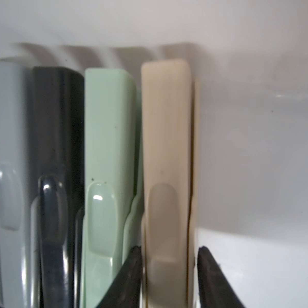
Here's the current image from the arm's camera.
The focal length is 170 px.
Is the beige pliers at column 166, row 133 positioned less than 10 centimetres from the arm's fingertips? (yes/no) Yes
